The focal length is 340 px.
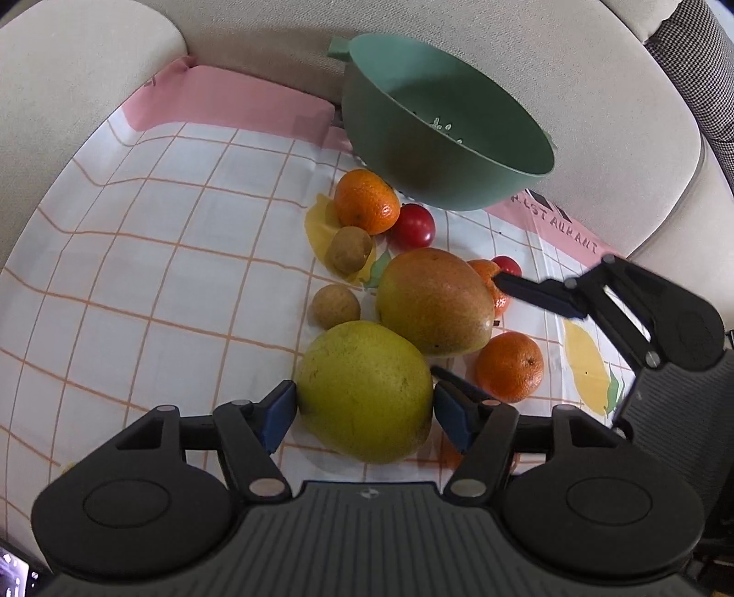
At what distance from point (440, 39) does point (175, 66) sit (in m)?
0.277

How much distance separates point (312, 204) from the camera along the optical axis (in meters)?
0.222

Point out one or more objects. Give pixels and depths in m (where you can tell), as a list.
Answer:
- checked cloth (160, 256): 0.175 m
- red-green mango (436, 301): 0.175 m
- green colander bowl (450, 137)
- large yellow-green fruit (362, 367): 0.126 m

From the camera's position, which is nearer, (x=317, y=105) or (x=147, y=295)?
(x=147, y=295)

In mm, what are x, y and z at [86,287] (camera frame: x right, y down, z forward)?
(-172, -12, 154)

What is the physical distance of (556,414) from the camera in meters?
0.086

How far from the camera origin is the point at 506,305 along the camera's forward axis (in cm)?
22.2

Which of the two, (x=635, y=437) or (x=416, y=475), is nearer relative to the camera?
(x=635, y=437)

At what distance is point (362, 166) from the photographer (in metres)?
0.259

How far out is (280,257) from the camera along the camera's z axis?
7.78 inches

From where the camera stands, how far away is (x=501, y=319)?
0.248 m

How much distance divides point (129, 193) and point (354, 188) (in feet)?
0.525

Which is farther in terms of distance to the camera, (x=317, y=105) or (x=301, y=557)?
(x=317, y=105)

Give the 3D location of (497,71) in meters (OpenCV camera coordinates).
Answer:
(0.136, -0.252, 0.285)

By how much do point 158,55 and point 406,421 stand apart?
0.384 meters

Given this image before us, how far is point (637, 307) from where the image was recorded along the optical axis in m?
0.156

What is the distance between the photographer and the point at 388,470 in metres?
0.176

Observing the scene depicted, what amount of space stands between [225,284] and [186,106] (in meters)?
0.194
